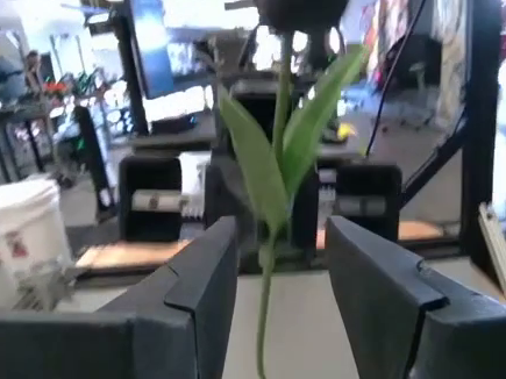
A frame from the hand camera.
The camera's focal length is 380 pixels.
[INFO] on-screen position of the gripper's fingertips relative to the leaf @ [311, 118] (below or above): Below.
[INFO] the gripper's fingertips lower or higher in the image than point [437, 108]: Lower.
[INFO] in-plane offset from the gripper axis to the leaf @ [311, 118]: Right: 0.6 in, up: 0.9 in.
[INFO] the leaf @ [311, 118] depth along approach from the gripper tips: 2.6 in.
